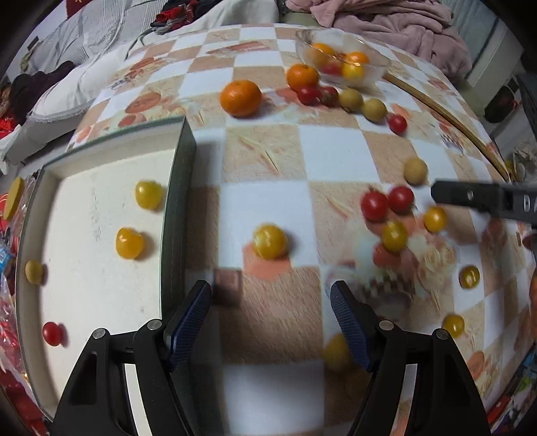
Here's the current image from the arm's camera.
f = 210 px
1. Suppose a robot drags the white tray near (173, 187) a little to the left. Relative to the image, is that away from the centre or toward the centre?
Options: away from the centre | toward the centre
away from the centre
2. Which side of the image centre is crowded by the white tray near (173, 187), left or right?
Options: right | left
left
